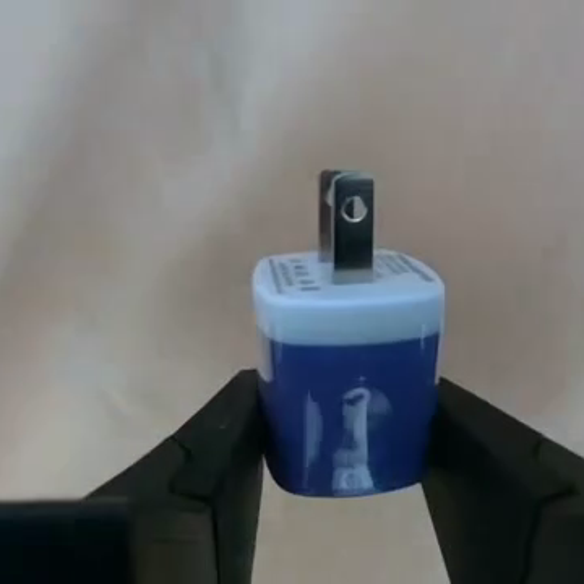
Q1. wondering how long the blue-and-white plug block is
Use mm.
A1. 51 mm

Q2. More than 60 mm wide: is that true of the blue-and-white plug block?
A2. no

